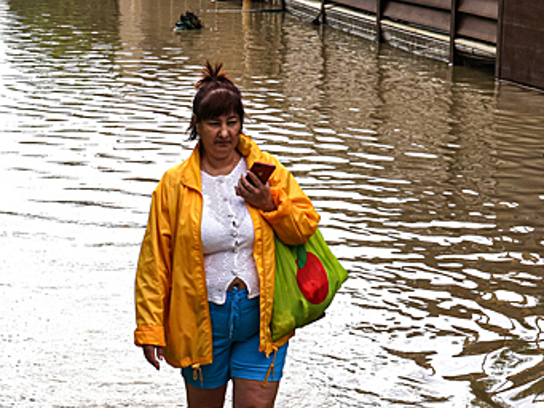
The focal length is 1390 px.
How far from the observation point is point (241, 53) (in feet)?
62.8

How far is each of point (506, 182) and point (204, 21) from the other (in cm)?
1336

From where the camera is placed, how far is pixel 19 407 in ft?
20.3

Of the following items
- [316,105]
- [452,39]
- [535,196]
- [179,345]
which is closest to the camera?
[179,345]

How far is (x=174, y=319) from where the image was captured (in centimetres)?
507

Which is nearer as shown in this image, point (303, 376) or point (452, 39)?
point (303, 376)

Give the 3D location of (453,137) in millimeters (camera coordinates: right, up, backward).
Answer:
(1642, 604, -12818)

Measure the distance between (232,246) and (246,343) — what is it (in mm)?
360

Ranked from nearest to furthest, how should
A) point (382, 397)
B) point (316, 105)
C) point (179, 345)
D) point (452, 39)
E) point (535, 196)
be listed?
point (179, 345)
point (382, 397)
point (535, 196)
point (316, 105)
point (452, 39)

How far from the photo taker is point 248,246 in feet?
16.7

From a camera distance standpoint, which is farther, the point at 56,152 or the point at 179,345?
the point at 56,152

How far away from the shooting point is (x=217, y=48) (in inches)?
774

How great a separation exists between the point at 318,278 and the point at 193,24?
17.0 meters

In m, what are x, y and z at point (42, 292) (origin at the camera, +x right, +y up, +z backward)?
(-1.31, -0.51, -7.86)

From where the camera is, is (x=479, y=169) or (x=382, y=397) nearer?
(x=382, y=397)

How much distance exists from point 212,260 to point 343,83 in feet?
37.0

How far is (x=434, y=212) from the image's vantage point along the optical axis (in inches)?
392

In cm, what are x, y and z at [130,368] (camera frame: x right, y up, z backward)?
(-69, -80, -675)

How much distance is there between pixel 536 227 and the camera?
9.61 m

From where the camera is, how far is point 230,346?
5140 millimetres

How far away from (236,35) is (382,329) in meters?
14.3

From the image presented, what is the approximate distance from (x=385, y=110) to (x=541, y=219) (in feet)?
15.3

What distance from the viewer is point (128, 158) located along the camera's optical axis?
37.8 feet
